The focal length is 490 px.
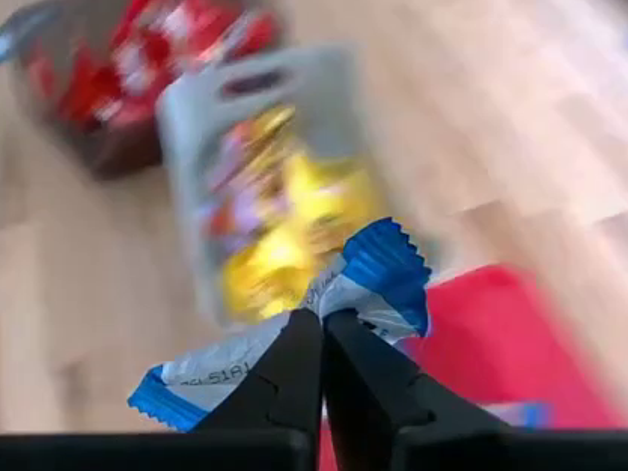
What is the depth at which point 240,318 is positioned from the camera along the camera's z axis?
0.293 metres

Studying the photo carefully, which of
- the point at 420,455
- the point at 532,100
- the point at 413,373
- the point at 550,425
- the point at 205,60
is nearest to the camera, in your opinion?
the point at 420,455

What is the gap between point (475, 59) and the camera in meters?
0.459

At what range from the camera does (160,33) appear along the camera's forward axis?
15.25 inches

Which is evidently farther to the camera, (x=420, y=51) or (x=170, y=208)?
(x=420, y=51)

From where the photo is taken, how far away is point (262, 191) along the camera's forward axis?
337mm

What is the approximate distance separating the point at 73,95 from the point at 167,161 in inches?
3.44

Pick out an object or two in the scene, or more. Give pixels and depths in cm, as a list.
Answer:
- blue-and-white bar (223, 364): 11.1 cm

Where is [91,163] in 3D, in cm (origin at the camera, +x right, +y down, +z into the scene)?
(-17.1, -5.6, 36.3)

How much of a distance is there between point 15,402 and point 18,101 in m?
0.281

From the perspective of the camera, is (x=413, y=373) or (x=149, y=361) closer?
(x=413, y=373)

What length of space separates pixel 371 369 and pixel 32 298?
0.343 metres

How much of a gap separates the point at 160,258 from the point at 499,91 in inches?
12.68

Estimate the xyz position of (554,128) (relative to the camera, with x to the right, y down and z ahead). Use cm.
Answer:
(19.9, -8.9, 41.9)

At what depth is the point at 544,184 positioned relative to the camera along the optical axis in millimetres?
392

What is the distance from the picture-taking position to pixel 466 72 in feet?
1.478

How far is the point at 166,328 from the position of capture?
0.332 meters

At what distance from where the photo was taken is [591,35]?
1.553 ft
